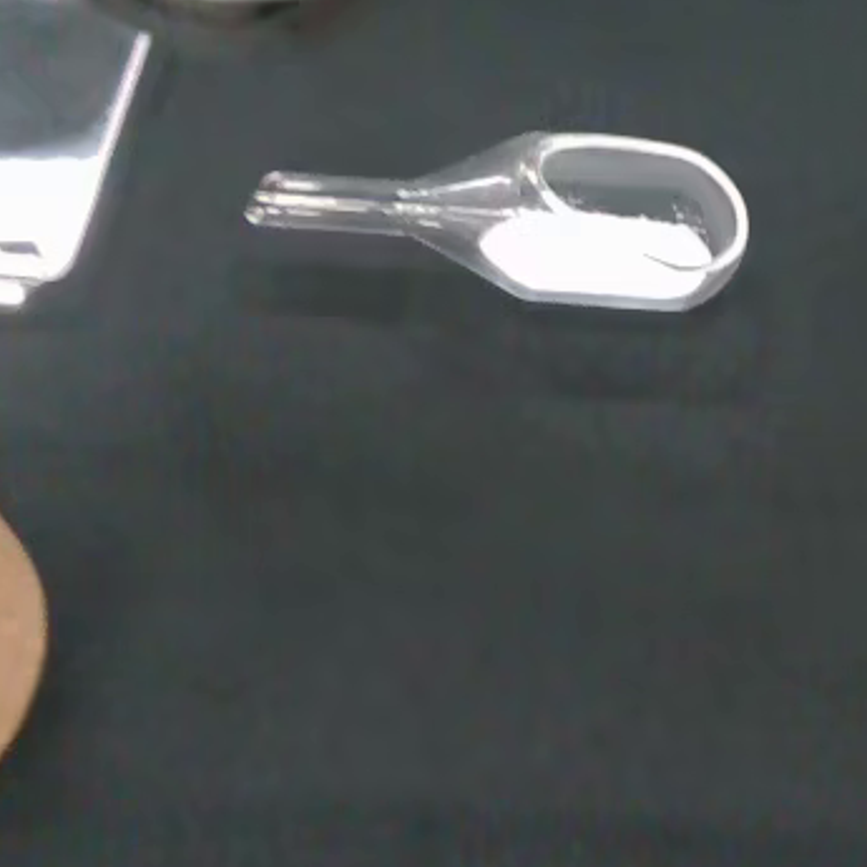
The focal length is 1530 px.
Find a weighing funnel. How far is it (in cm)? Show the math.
Location: (569, 234)
Endpoints: (257, 190), (747, 235)
Apparent span = √((747 − 257)² + (235 − 190)²) = 492 px
Actual span ≈ 11.0 cm
Distance from the camera = focal length × actual span / apparent span = 1530 × 11.0 / 492 = 34.2 cm
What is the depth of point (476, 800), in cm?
27.5
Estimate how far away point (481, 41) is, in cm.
36.7
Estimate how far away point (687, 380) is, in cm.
31.8
